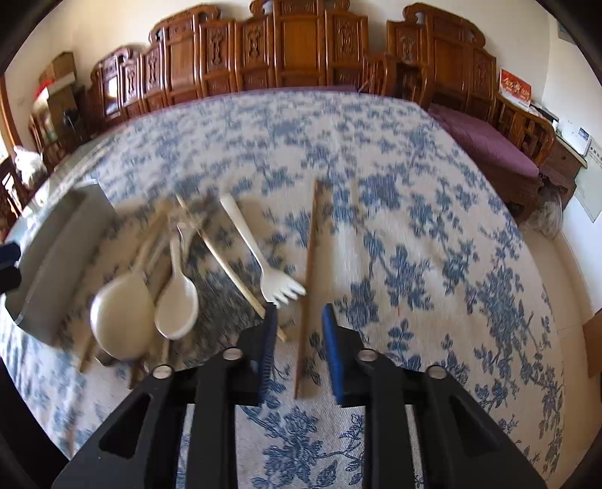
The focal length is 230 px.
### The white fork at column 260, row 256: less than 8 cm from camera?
no

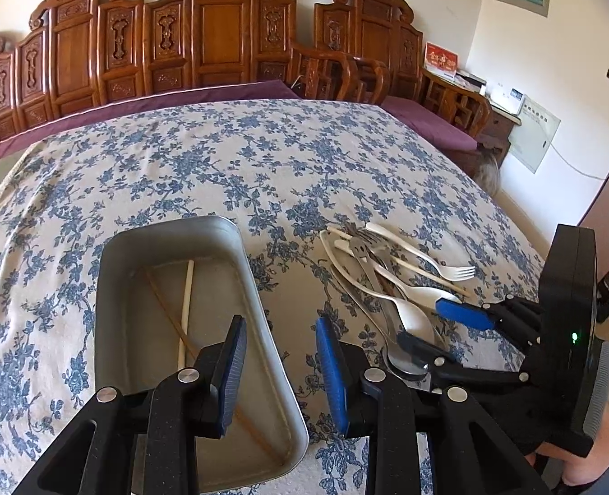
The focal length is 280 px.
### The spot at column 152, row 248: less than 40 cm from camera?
yes

